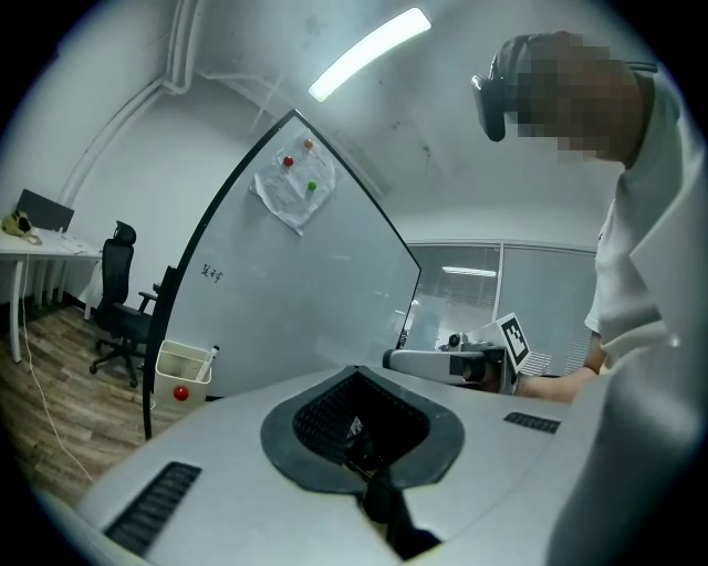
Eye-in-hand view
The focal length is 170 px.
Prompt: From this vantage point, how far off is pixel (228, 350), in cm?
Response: approximately 36.9 cm

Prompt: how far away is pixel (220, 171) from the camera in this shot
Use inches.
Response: approximately 59.0 in

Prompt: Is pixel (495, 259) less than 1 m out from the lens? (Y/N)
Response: N

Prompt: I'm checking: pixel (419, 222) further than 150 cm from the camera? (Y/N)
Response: Y

